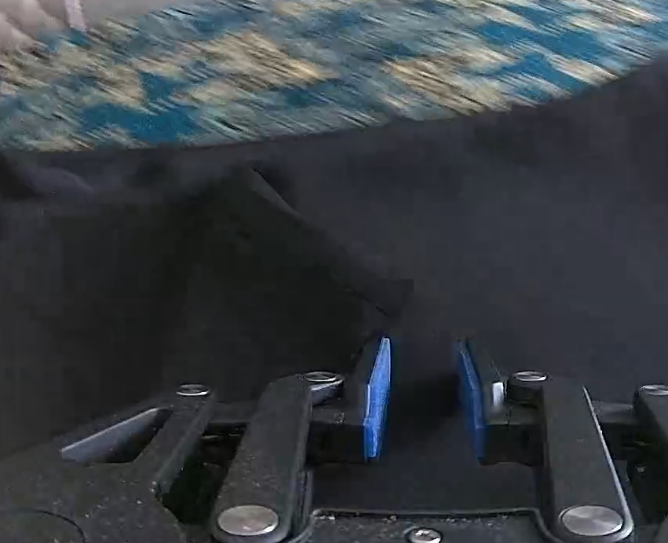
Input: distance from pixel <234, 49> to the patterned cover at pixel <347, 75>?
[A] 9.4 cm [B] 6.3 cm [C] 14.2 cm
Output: [A] 9.4 cm
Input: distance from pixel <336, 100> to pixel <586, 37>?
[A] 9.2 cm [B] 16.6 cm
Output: [B] 16.6 cm
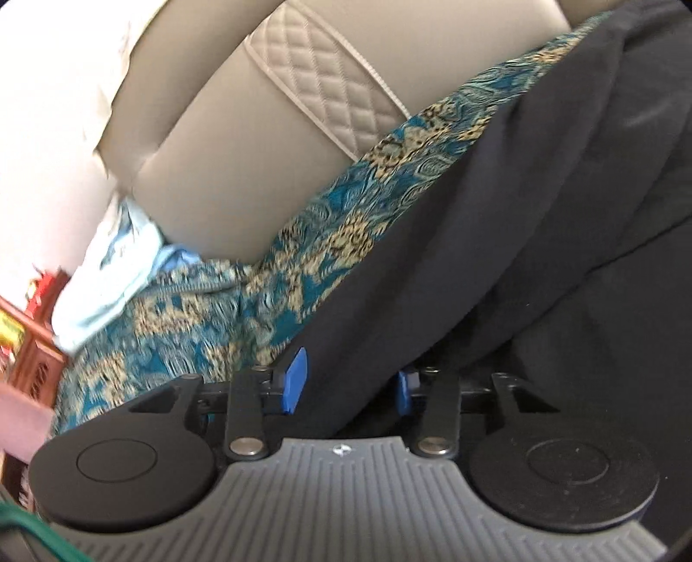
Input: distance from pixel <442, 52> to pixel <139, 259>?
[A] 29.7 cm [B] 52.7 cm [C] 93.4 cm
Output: [B] 52.7 cm
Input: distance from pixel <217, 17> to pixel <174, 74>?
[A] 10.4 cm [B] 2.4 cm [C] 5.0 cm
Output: [A] 10.4 cm
